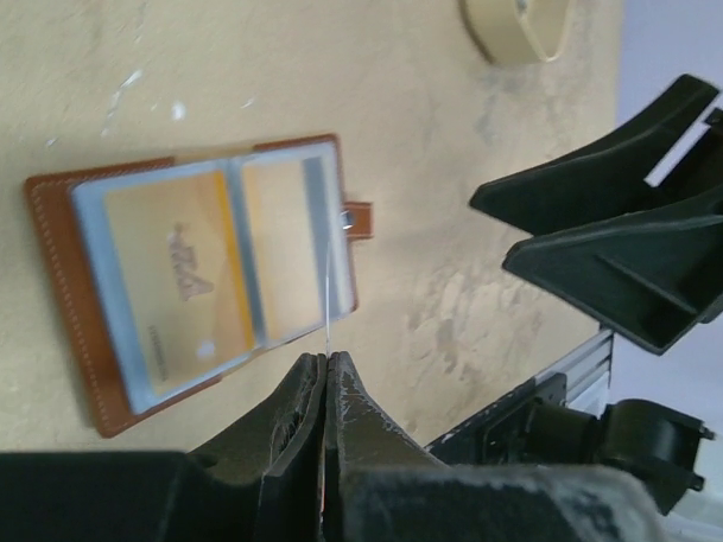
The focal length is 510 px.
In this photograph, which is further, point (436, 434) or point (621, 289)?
point (436, 434)

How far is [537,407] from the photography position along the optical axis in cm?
51.3

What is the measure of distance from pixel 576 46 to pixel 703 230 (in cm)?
42.0

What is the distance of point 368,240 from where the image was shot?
1.048 feet

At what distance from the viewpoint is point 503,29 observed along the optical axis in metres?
0.36

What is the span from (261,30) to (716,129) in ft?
0.71

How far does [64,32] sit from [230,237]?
9.7 cm

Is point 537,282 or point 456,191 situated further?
point 456,191

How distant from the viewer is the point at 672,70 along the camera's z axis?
0.65m

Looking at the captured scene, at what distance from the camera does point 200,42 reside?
22.0cm

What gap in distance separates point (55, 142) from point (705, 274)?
0.25 metres

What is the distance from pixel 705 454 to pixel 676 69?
18.87 inches

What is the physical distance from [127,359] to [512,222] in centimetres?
19.0

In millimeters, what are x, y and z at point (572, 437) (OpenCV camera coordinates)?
(197, 156, 475)

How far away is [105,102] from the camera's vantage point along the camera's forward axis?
19.2 cm

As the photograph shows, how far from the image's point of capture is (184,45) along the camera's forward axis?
0.21m

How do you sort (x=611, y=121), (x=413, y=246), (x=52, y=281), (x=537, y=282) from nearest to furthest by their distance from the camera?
(x=52, y=281) < (x=537, y=282) < (x=413, y=246) < (x=611, y=121)

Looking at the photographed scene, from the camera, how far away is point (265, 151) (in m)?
0.24

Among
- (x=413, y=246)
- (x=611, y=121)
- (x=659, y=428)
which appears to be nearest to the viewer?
(x=413, y=246)

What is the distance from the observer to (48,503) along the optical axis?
1.18 inches

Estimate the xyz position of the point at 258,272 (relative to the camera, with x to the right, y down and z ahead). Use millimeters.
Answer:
(-49, 1, 242)

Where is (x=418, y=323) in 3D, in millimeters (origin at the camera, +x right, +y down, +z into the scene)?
(41, 38, 371)

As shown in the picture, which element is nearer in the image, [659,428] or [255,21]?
[255,21]
